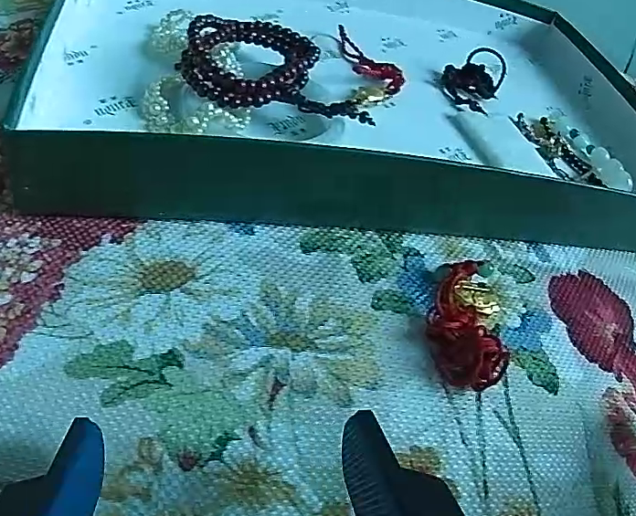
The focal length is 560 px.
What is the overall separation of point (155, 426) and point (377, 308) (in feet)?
0.263

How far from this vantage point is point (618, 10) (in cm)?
44.6

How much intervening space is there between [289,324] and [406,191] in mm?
62

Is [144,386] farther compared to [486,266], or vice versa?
[486,266]

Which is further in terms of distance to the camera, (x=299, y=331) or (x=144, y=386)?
(x=299, y=331)

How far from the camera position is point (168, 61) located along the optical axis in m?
0.247

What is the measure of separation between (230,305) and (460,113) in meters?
0.169

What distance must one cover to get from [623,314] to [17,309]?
0.756ft

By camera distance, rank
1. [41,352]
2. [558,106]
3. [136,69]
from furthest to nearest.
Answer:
[558,106] → [136,69] → [41,352]

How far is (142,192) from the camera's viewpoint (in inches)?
6.68

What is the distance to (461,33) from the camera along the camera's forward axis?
0.362 metres

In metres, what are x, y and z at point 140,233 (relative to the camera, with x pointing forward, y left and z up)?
(0.176, 0.057, 0.008)

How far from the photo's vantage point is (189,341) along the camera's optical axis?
0.155m

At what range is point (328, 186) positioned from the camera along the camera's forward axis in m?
0.182

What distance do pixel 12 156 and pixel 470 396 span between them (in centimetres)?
15.8

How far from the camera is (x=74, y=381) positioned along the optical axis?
136mm

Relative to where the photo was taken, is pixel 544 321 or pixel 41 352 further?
pixel 544 321

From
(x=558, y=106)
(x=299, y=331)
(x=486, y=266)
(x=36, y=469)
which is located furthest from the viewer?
(x=558, y=106)

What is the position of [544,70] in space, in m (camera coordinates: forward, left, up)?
(0.363, -0.165, 0.133)

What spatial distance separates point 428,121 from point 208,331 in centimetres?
16.4

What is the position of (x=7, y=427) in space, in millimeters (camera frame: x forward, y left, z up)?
(121, 78, -43)

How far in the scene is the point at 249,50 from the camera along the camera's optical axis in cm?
27.1

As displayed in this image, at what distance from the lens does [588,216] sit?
0.217m
